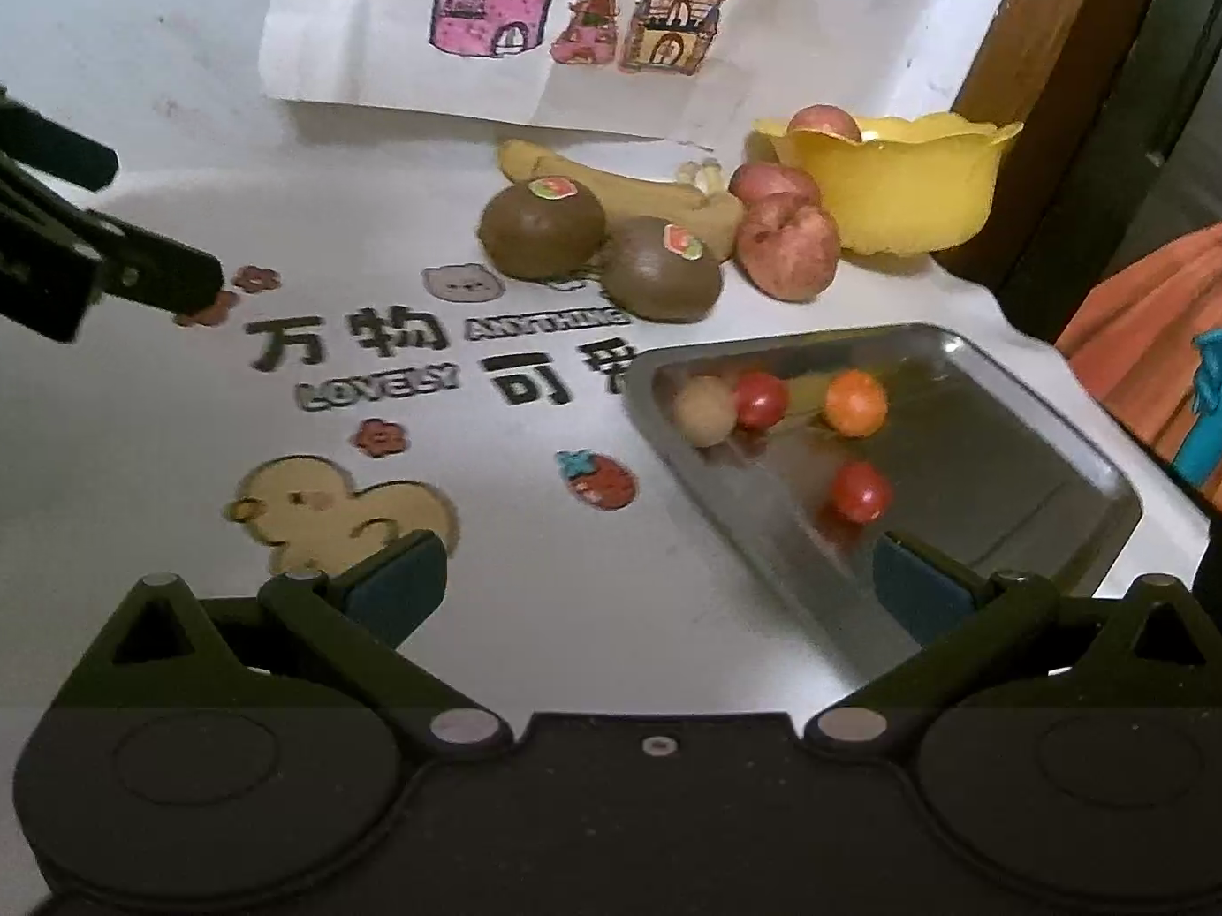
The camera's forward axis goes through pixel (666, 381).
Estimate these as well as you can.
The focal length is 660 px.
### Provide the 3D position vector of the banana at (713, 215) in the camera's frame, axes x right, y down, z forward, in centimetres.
(3.3, -9.7, 39.0)

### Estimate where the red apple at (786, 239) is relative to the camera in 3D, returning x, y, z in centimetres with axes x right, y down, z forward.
(7.2, -7.8, 36.5)

